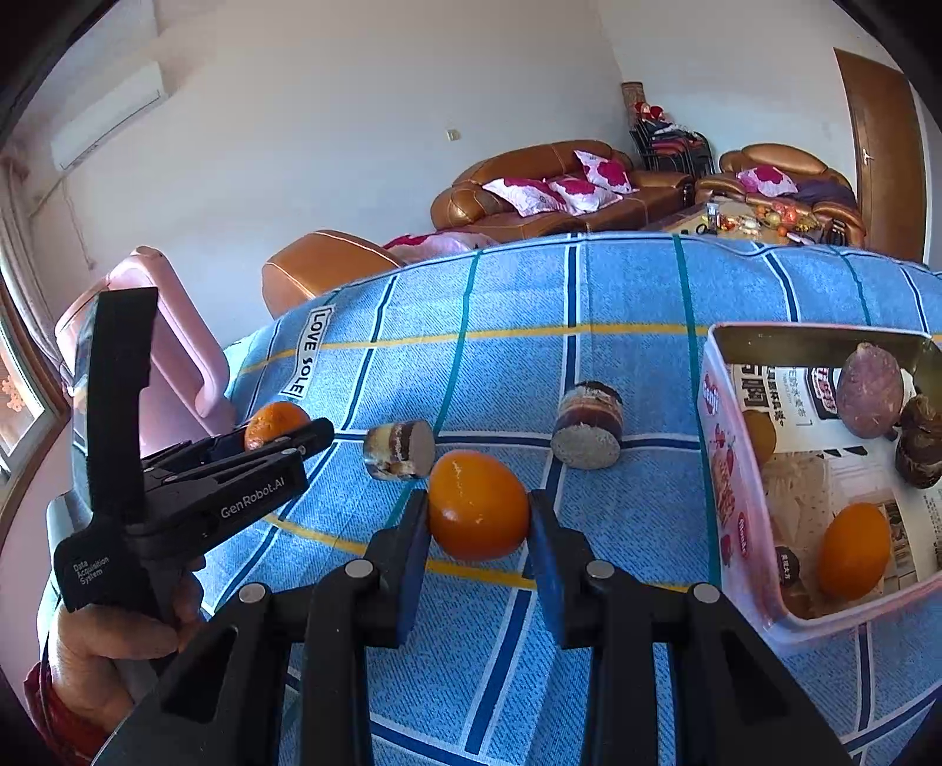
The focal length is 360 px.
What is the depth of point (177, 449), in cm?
15.6
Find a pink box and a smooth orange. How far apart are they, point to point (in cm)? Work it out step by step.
Pink box: at (721, 471), depth ≈ 12.8 cm
Smooth orange: at (478, 511), depth ≈ 10.2 cm
Gap in the image plane ≈ 10.5 cm
Depth gap = 12.8 - 10.2 = 2.6 cm
Distance = √(gap in the image plane² + depth gap²) = √(10.5² + 2.6²) = 10.8 cm
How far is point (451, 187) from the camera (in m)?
2.188
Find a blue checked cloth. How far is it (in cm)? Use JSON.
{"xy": [530, 329], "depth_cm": 23.8}
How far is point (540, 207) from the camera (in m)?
1.839
